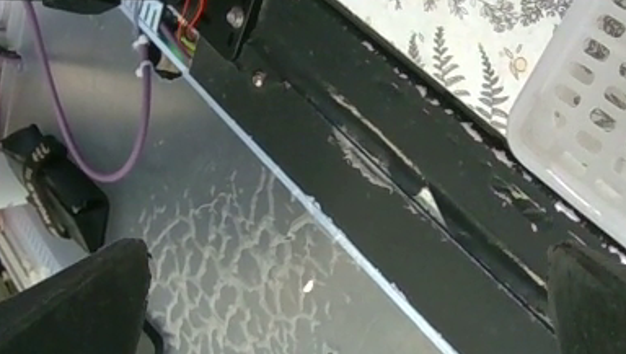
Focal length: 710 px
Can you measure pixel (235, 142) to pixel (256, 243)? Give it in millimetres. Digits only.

81

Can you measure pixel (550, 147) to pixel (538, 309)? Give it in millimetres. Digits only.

159

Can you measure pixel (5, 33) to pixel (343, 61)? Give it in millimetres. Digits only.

546

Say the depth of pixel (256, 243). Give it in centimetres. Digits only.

55.6

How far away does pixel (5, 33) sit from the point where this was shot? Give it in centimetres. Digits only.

84.3

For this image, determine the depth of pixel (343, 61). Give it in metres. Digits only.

0.463

